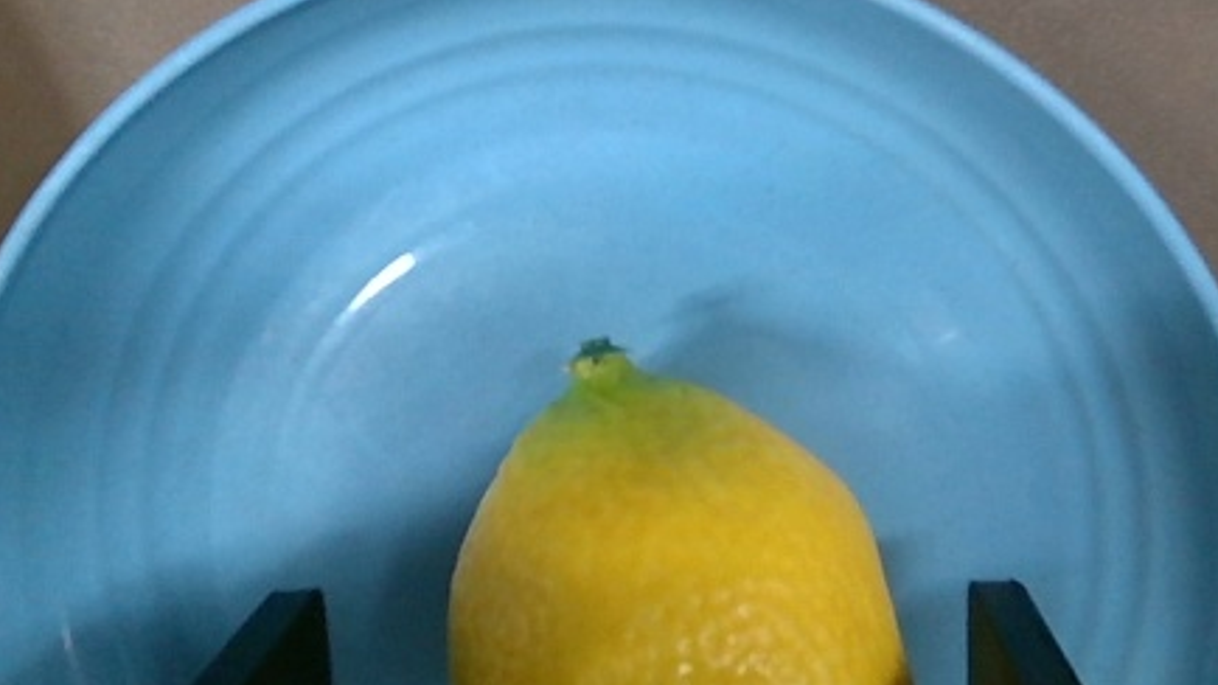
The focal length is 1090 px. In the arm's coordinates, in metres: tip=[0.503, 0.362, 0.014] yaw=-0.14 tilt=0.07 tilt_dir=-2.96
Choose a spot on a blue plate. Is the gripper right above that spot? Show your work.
Blue plate: at (186, 341)
Where the gripper would land: (650, 599)
Gap right in the picture: about -0.071 m
Gap up in the picture: about 0.039 m
Picture right, in the arm's axes = (cos(yaw), sin(yaw)) = (cos(-0.14), sin(-0.14)) = (0.990, -0.140)
Picture up, in the arm's axes = (-sin(yaw), cos(yaw)) = (0.140, 0.990)
Move = gap right * picture right + gap up * picture up = -0.071 * (0.990, -0.140) + 0.039 * (0.140, 0.990) = (-0.065, 0.049) m
Goal = tip + move = (0.503, 0.362) + (-0.065, 0.049) = (0.438, 0.411) m
Length of the move = sqrt((-0.065)^2 + 0.049^2) = 0.081 m
Lined up (within 0.02 m)? 0.081 >= 0.02, so no
